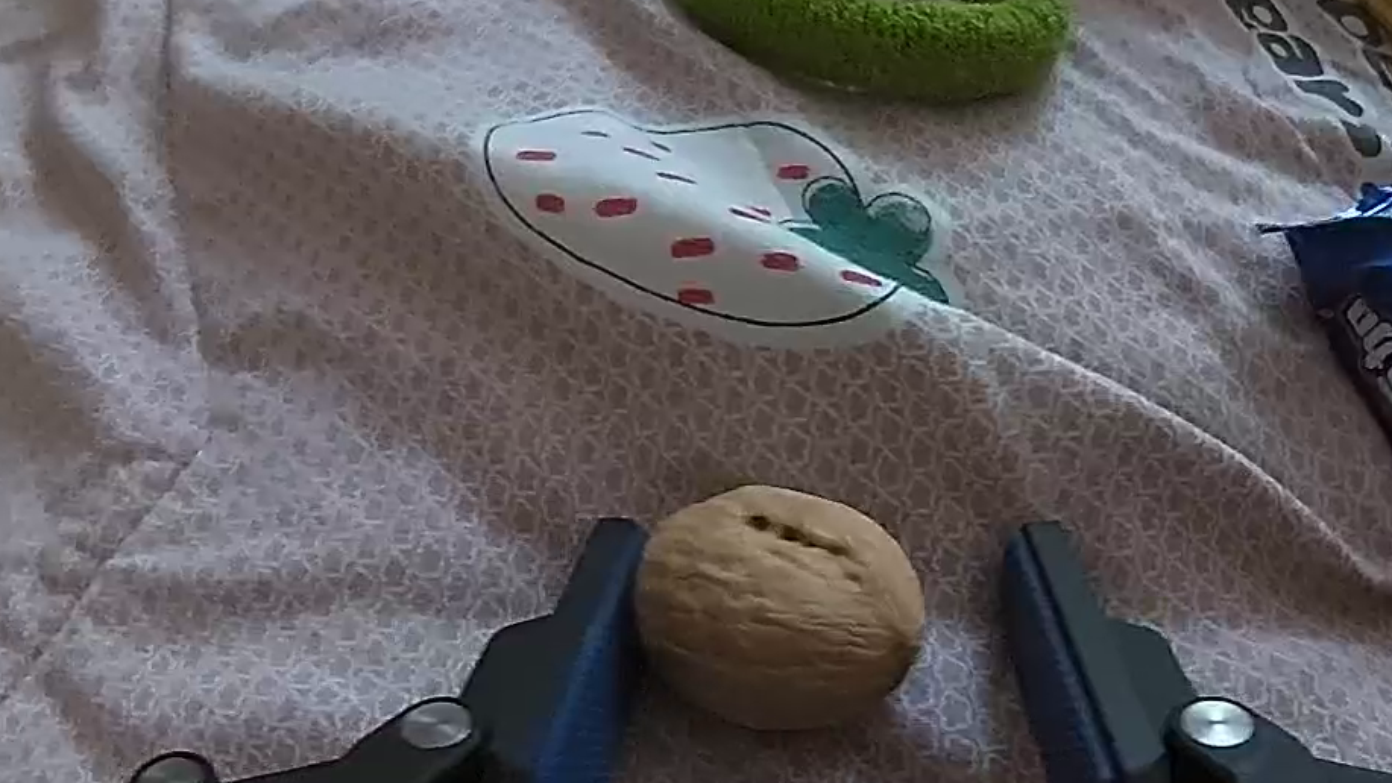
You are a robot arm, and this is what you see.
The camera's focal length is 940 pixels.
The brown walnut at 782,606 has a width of 0.033 m.
